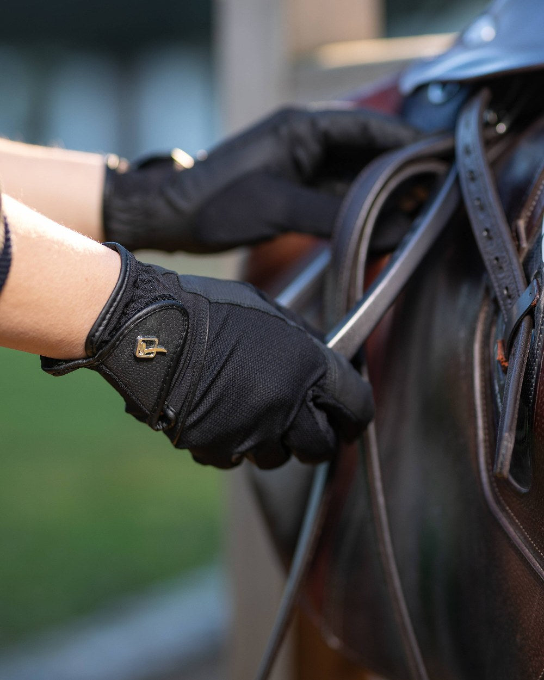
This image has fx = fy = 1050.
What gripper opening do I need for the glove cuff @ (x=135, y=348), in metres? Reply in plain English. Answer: It's about 0.080m across.
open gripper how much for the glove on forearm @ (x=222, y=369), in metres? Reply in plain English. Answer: Maybe 0.098m.
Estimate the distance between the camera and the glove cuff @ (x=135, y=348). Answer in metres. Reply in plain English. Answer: That's 0.578m.
